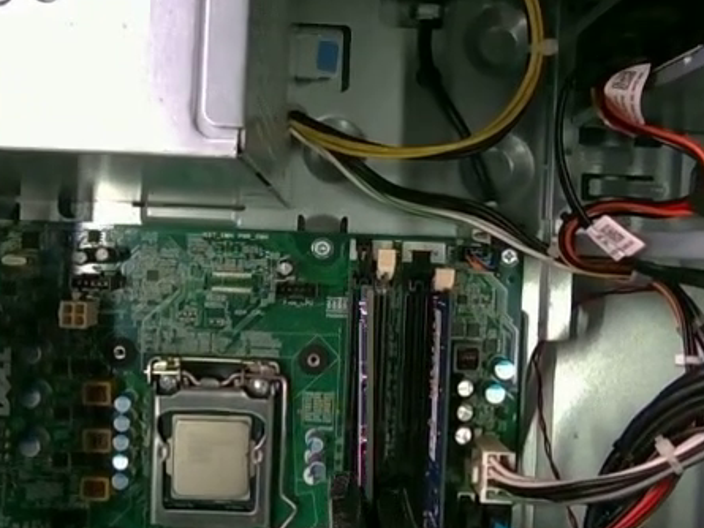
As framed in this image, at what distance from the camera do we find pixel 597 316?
26.5 centimetres

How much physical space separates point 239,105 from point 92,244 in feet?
0.531

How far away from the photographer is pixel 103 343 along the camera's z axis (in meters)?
0.239

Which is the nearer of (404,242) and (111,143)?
(111,143)

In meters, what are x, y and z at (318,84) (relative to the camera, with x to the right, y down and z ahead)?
(-0.013, -0.073, 0.252)

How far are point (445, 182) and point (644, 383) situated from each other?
0.121m

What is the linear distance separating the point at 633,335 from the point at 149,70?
233 mm

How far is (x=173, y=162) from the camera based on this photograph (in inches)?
4.26

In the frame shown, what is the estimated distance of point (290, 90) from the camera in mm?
221

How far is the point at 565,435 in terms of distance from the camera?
26.4cm

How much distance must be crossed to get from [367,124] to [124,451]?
0.526 feet

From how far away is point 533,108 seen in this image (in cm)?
25.4

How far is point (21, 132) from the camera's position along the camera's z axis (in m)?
0.098

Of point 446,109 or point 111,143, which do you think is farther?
point 446,109

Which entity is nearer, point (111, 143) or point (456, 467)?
point (111, 143)

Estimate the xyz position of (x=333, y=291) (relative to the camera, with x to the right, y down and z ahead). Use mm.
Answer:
(-7, 11, 243)

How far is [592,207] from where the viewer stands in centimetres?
21.3
